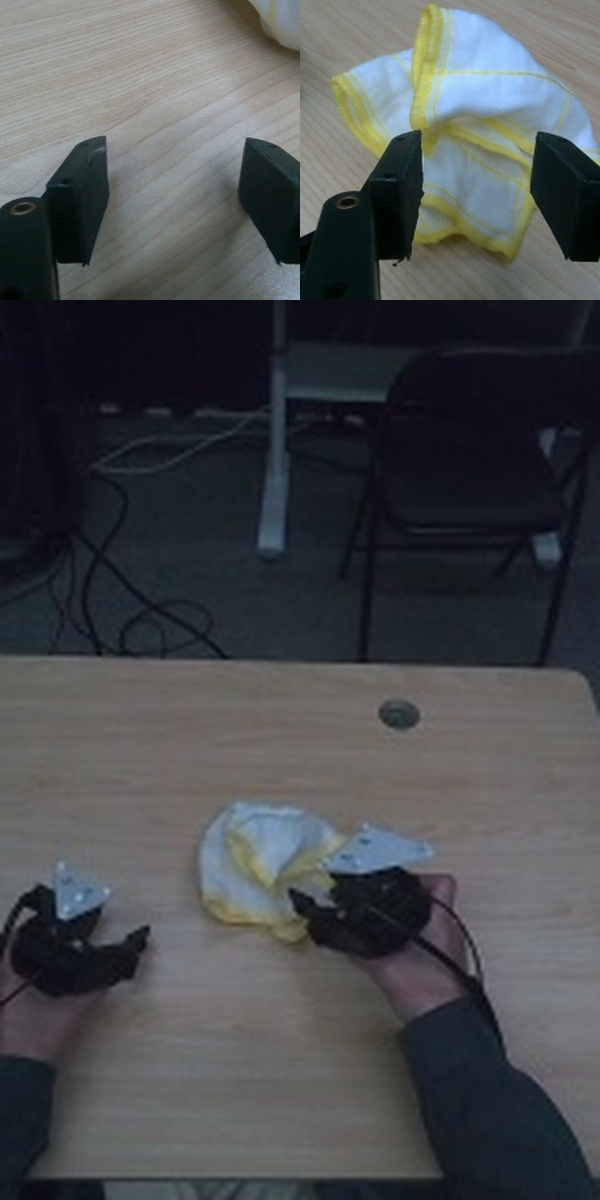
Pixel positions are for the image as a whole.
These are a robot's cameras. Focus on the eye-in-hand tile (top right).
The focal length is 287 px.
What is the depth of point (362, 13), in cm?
28.6
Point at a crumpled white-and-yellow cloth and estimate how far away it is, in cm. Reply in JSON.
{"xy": [481, 128], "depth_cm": 15.6}
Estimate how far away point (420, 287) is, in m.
0.149
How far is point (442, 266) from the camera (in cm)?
15.6
